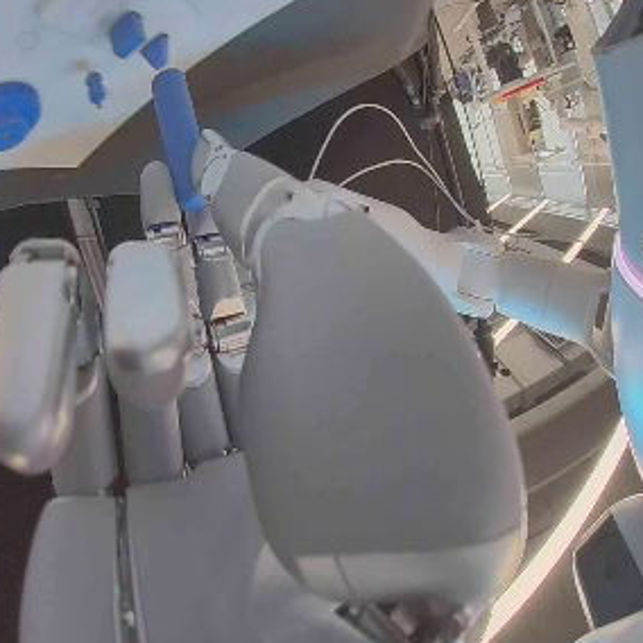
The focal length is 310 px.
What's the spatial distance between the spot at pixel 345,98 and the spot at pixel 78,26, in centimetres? 62.2 centimetres.
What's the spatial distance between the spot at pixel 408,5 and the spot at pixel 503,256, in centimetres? 32.1 centimetres.
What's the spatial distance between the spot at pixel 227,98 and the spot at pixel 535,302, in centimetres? 49.6 centimetres.
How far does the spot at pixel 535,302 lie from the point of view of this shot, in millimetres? 385 millimetres.
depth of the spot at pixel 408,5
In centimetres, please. 31.7 centimetres.
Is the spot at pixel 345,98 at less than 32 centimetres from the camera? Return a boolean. False
